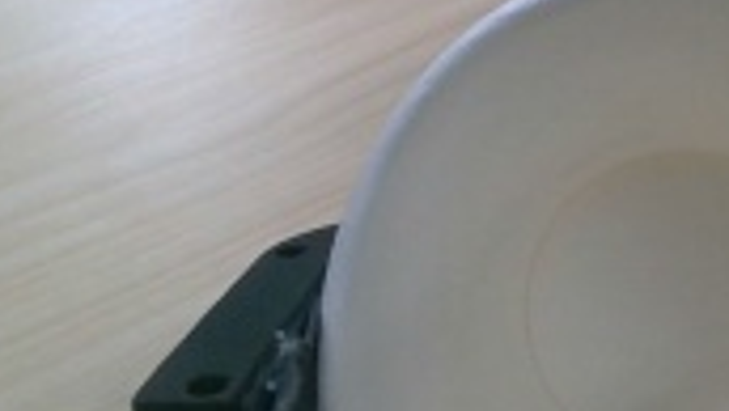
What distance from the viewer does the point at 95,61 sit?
1.041 ft

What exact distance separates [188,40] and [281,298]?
0.253 m

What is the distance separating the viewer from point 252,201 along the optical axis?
275 millimetres

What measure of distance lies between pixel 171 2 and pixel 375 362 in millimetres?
274

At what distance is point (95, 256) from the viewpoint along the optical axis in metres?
0.263

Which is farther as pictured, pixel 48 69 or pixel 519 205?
pixel 48 69

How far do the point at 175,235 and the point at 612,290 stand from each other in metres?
0.180

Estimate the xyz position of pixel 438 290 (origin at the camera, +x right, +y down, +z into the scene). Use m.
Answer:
(0.008, 0.008, 0.093)

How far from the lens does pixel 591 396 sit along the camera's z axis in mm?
109

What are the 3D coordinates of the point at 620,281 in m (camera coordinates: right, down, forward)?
(0.030, 0.009, 0.104)

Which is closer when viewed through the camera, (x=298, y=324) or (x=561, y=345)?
(x=298, y=324)

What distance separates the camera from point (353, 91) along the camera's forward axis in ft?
1.013

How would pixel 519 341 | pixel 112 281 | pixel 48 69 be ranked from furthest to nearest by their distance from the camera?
pixel 48 69 > pixel 112 281 > pixel 519 341

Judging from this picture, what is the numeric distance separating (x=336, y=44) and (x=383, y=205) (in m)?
0.250

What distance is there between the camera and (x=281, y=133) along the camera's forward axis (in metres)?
0.295

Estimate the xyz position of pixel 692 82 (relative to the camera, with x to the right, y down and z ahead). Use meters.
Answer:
(0.032, -0.012, 0.086)

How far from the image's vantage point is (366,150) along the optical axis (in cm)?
29.0

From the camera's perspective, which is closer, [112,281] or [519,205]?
[519,205]

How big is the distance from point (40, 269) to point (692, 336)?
19.7cm

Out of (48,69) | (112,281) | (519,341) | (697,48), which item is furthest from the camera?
(48,69)

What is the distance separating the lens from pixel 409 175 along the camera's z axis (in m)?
0.083

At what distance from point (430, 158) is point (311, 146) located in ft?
0.683

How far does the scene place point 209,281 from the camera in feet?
0.841
